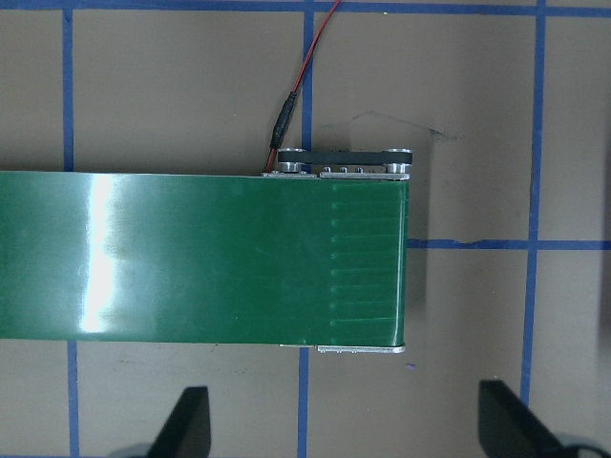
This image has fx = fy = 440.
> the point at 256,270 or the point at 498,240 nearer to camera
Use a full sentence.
In the depth comparison of the point at 256,270 and the point at 498,240, the closer one is the point at 256,270.
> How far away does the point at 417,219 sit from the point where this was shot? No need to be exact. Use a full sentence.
The point at 417,219 lies at roughly 46 centimeters from the camera.
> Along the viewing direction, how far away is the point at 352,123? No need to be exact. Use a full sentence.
Seen from the camera, the point at 352,123 lies at a depth of 45 centimeters.
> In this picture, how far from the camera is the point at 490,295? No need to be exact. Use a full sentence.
The point at 490,295 is at a depth of 47 centimeters.
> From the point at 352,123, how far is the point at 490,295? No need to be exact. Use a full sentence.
The distance separating the point at 352,123 and the point at 490,295 is roughly 23 centimeters.
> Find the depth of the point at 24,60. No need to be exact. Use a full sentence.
From the lens, the point at 24,60 is about 44 centimeters away.
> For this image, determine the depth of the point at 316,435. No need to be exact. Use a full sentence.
Along the camera's viewing axis, the point at 316,435 is 47 centimeters out.
